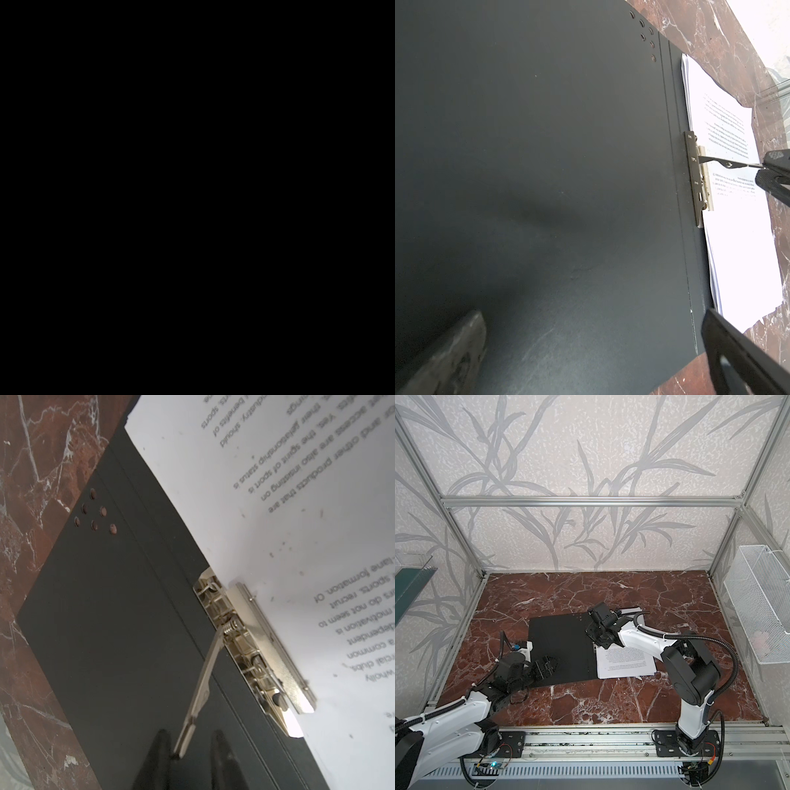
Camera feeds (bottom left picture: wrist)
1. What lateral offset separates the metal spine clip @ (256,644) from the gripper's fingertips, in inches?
1.5 in right
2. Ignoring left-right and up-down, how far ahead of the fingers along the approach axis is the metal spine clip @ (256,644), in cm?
about 4.6 cm
